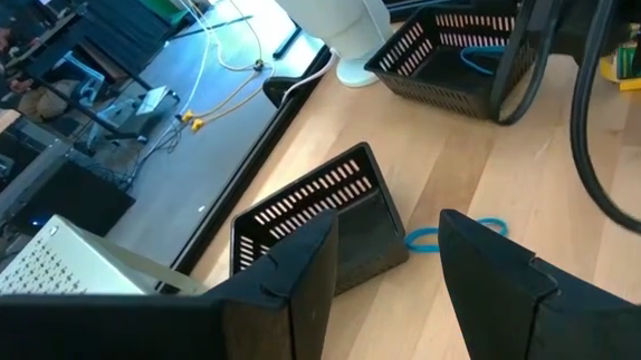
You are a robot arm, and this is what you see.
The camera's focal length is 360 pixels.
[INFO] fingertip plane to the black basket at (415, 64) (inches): 14.0
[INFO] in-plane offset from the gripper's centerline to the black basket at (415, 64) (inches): right by 2.5, up by 0.7
